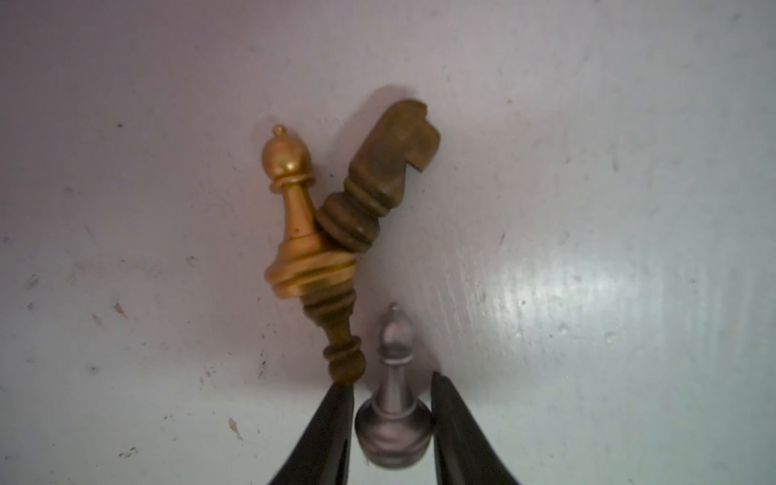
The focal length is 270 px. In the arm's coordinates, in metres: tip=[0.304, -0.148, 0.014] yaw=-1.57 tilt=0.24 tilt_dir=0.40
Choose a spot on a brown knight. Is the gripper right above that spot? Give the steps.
Brown knight: at (391, 167)
Where the gripper would land: (389, 391)
Gap right in the picture ≈ 0.001 m
Gap up in the picture ≈ 0.071 m
Picture right, in the arm's axes = (cos(yaw), sin(yaw)) = (cos(-1.57), sin(-1.57)) = (0.001, -1.000)
Picture up, in the arm's axes = (-sin(yaw), cos(yaw)) = (1.000, 0.001)
Move = gap right × picture right + gap up × picture up = 0.001 × (0.001, -1.000) + 0.071 × (1.000, 0.001) = (0.071, -0.001) m
Goal = tip + move = (0.304, -0.148) + (0.071, -0.001) = (0.375, -0.149) m
Length of the move = √(0.071² + (-0.001)²) = 0.071 m
Lined up (within 0.02 m)? 0.071 ≥ 0.02, so no
